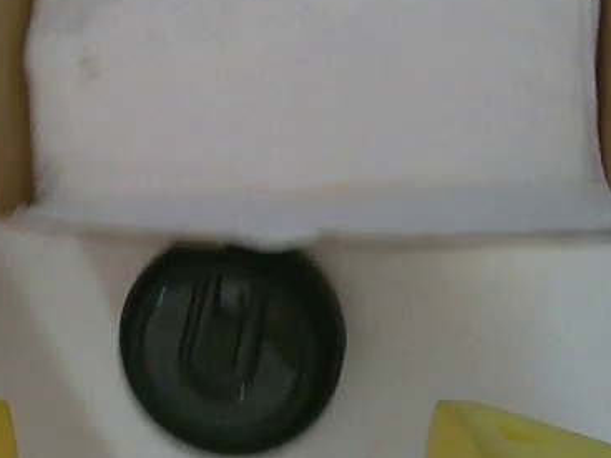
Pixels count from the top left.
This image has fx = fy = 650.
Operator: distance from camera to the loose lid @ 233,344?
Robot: 23.9 centimetres from the camera.
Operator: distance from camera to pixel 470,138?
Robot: 23.2 centimetres from the camera.
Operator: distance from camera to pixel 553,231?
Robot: 20.5 centimetres from the camera.
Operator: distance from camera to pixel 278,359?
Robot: 23.9 centimetres from the camera.
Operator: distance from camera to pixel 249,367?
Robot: 24.0 centimetres from the camera.
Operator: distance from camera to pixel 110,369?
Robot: 27.9 centimetres from the camera.
